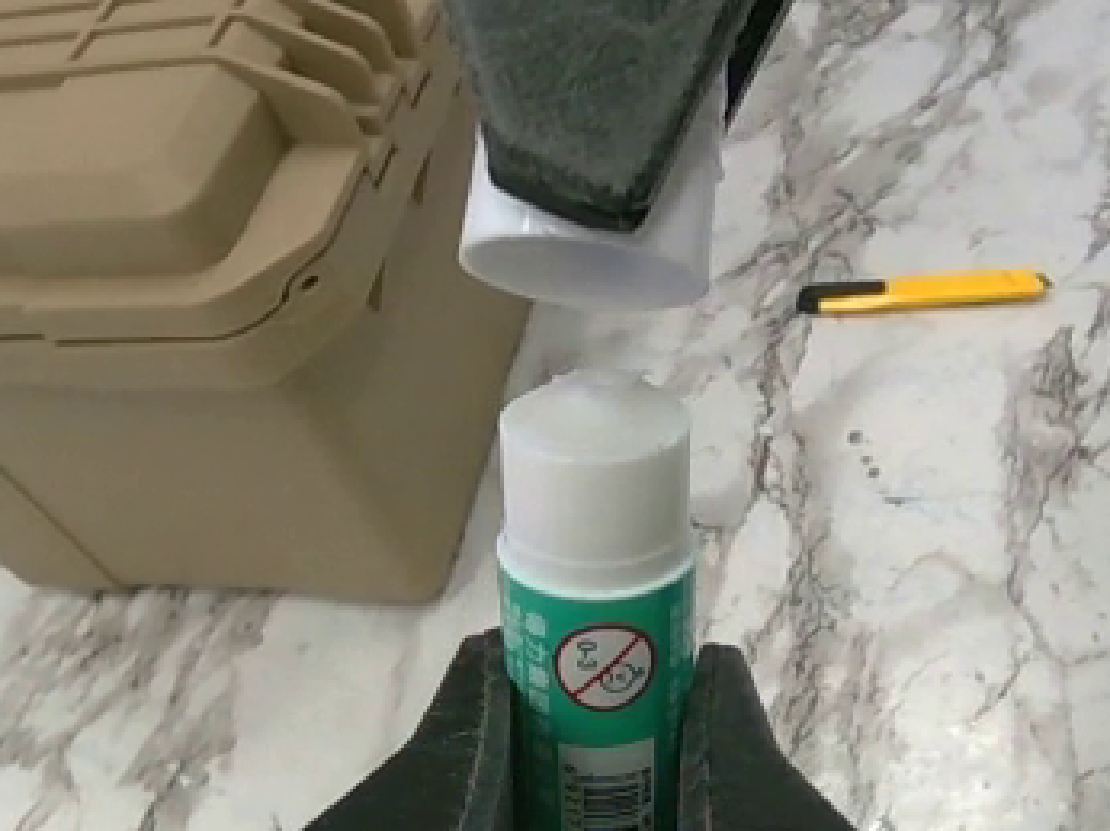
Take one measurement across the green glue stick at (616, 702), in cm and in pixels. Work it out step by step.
Real size ≈ 1.6 cm
Endpoints: (519, 705), (686, 700)
Size in the image = √((686 − 519)² + (705 − 700)²) = 167 px
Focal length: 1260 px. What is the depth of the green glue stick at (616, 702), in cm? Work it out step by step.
Distance = focal length × real size / size in the image = 1260 × 1.6 / 167 = 12.1 cm
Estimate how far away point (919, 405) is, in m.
0.508
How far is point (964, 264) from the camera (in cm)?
55.2
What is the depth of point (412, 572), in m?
0.474
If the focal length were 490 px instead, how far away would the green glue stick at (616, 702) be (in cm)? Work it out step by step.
Distance = focal length × real size / size in the image = 490 × 1.6 / 167 = 4.7 cm
